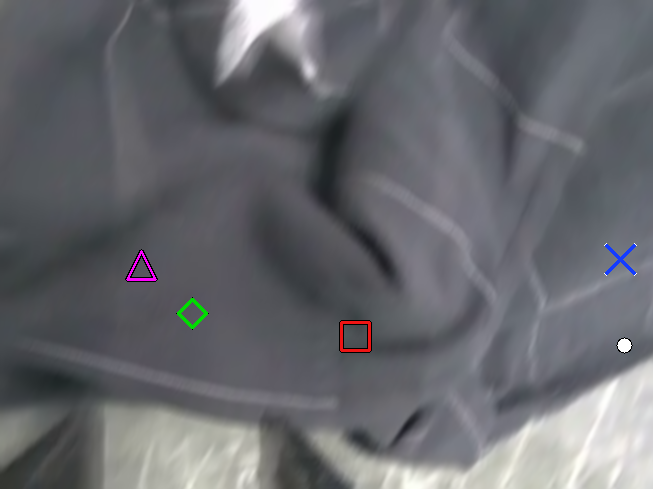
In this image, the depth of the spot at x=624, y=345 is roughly 17.3 in.
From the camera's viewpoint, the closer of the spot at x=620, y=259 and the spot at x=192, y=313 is the spot at x=192, y=313.
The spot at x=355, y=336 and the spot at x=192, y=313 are 2.1 in apart.
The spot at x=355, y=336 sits 10.1 in from the camera.
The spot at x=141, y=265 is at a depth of 9.0 in.
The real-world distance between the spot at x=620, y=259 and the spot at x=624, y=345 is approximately 1.8 in.
